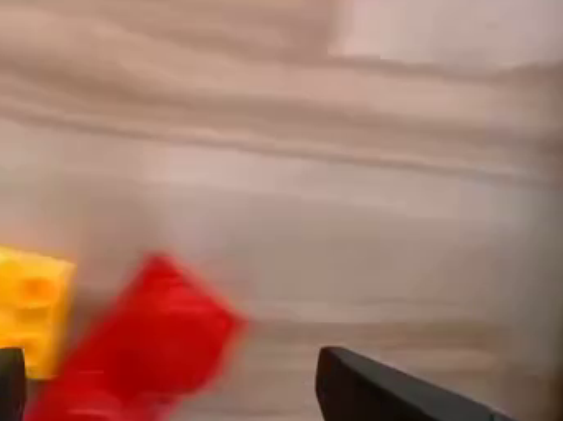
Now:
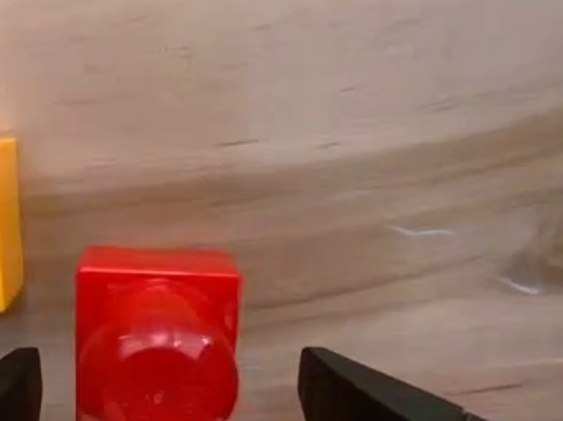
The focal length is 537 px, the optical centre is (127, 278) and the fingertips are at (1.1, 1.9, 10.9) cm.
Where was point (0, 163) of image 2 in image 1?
[65, 280]
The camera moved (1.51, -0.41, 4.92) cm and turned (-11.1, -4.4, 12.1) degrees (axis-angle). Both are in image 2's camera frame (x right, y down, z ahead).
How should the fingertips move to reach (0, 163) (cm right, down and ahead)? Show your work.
Same point in image 1: (65, 280)
Lens distortion: small
With the camera's turn undone = (65, 280) rotated by (11.1, 4.4, -12.1) degrees = (96, 185)
Disparity in x = 96 - 0 = 96 px
Pixels from centre = 96 - 127 = -31 px
Depth = (focal length × move right - pixels from centre × move ahead) / disparity = (537 × 1.51 - (-31) × 4.92) / 96 = (810.87 - (-152.52)) / 96 = 963.39 / 96 = 10.0 cm
Right of the camera = (x - centre x) × depth / focal length = (0 - 127) × 10.0 / 537 = -2.4 cm
Down from the camera = (y - centre y) × depth / focal length = (163 - 278) × 10.0 / 537 = -2.1 cm
Offset = (right, down, depth) - fingertips = (-2.4, -2.1, 10.0) - (1.1, 1.9, 10.9) = (-3.5, -4.0, -0.9) cm
Between the fingers? no
